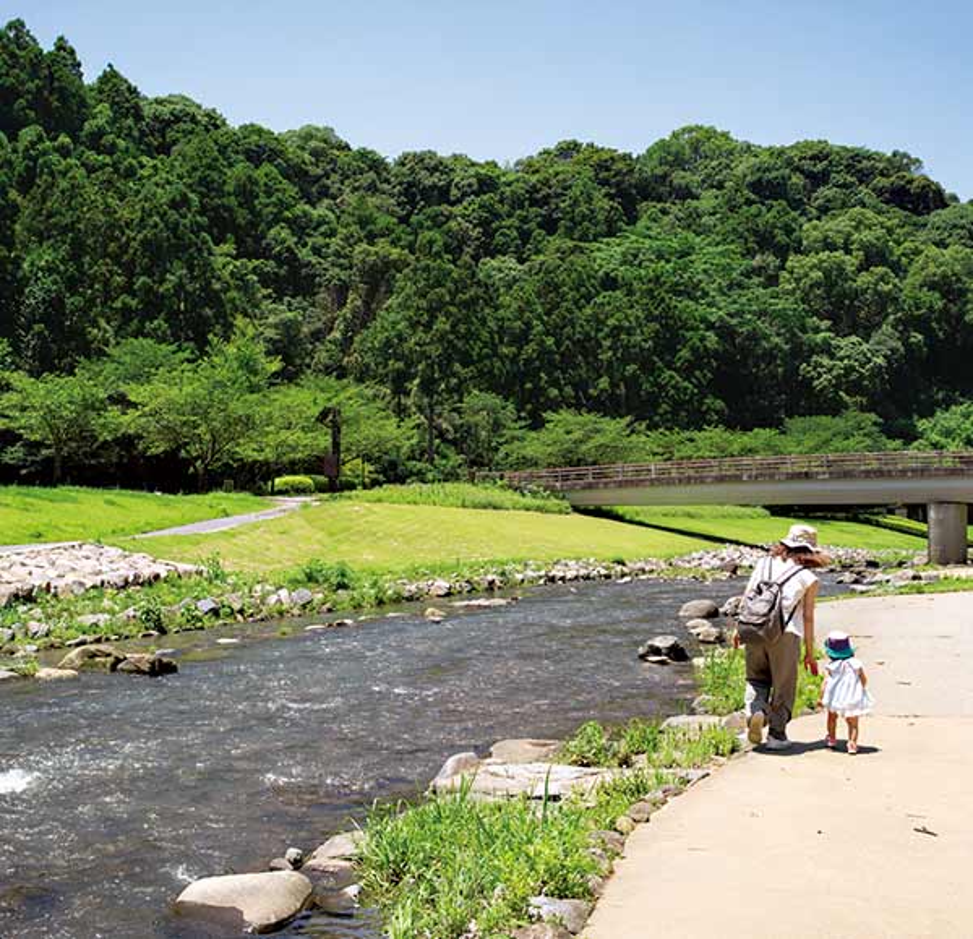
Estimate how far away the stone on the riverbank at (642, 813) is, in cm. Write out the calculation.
Edges: (648, 802), (633, 822)
Real size ≈ 19.5 cm
Size in the image = √((648 − 633)² + (822 − 802)²) = 25 px
Focal length ≈ 1130 px
Depth = focal length × real size ÷ size in the image = 1130 × 19.5 ÷ 25 = 881.4 cm
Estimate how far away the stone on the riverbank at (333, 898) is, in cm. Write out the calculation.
Edges: (312, 900), (359, 900)
Real size ≈ 33.3 cm
Size in the image = 359 − 312 = 47 px
Depth = focal length × real size ÷ size in the image = 1130 × 33.3 ÷ 47 = 800.6 cm
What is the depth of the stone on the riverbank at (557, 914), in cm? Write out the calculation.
Edges: (530, 900), (587, 922)
Real size ≈ 35.2 cm
Size in the image = √((587 − 530)² + (922 − 900)²) = 61 px
Depth = focal length × real size ÷ size in the image = 1130 × 35.2 ÷ 61 = 652.1 cm
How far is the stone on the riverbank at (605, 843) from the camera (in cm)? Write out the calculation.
Edges: (593, 834), (623, 847)
Real size ≈ 23.1 cm
Size in the image = √((623 − 593)² + (847 − 834)²) = 33 px
Depth = focal length × real size ÷ size in the image = 1130 × 23.1 ÷ 33 = 791.0 cm
